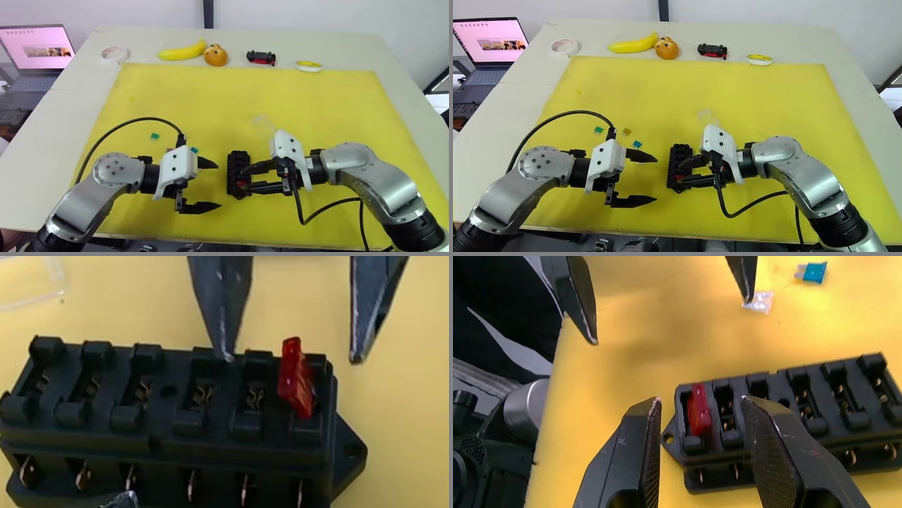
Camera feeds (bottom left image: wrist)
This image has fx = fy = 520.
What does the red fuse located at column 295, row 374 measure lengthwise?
Around 2.0 cm
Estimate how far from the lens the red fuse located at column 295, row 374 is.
Around 13.7 cm
